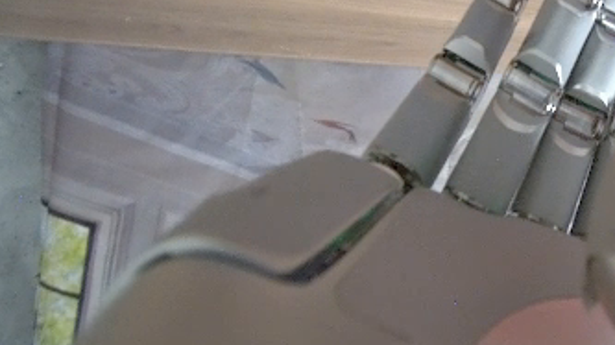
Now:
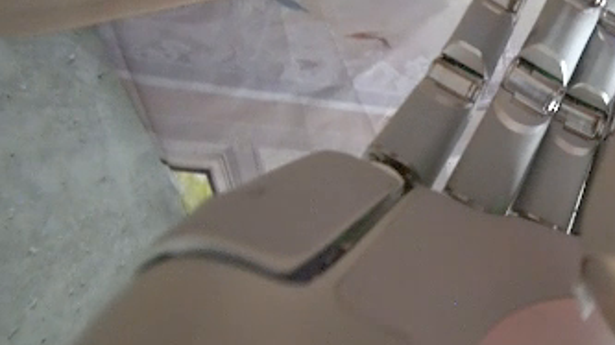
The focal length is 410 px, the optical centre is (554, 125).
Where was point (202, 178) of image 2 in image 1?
[83, 231]
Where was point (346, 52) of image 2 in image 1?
[307, 135]
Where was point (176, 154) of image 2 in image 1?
[64, 196]
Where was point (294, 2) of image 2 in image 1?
[272, 76]
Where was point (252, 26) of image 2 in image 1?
[219, 86]
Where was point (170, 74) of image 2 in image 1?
[105, 110]
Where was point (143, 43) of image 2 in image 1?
[91, 72]
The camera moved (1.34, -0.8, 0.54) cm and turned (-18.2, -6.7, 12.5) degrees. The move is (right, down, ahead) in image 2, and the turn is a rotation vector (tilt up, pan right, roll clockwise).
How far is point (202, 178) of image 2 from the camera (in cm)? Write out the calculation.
In image 1: (83, 231)
Lens distortion: small, but non-square pixels can throw off triangulation
Depth ≈ 58.4 cm
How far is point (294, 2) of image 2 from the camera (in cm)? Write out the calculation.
In image 1: (272, 76)
Lens distortion: small, but non-square pixels can throw off triangulation
Depth ≈ 54.6 cm
